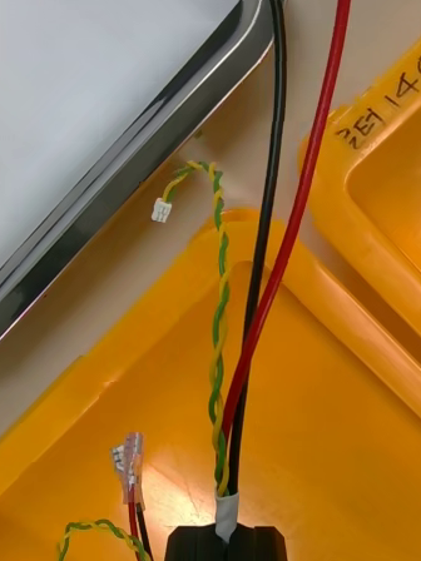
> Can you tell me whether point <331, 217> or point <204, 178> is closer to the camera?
Point <331, 217>
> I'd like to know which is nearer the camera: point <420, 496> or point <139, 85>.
Point <139, 85>
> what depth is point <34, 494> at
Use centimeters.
Approx. 29.0 cm
